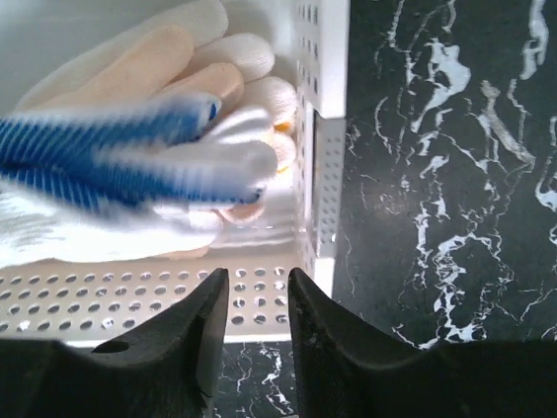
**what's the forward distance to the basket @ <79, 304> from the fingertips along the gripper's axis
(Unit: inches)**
2.2 inches

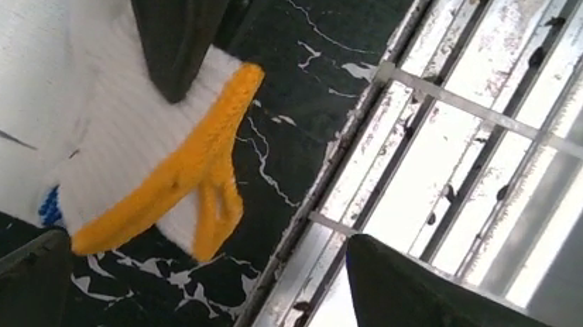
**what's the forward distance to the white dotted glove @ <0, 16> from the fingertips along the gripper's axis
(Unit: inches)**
5.2 inches

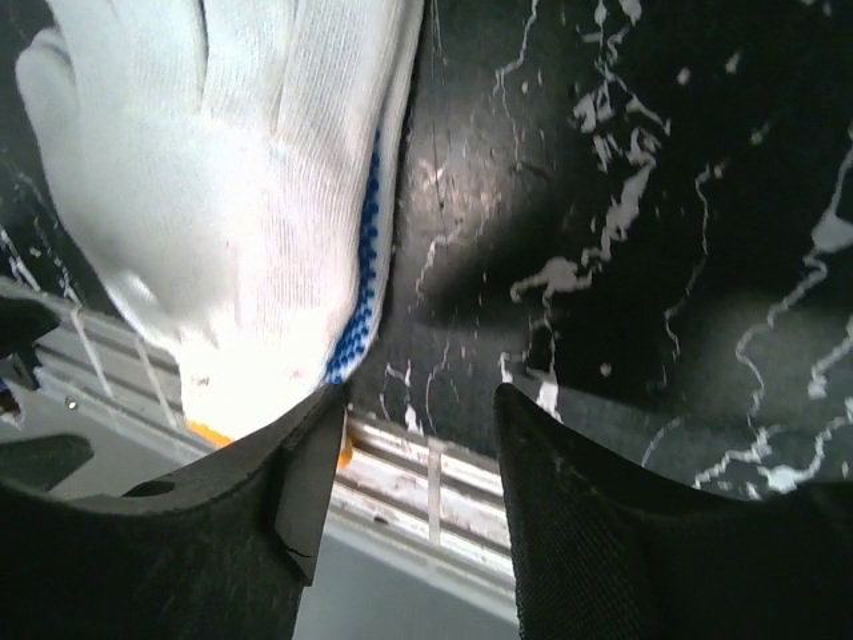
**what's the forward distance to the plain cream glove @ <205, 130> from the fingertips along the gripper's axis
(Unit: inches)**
2.0 inches

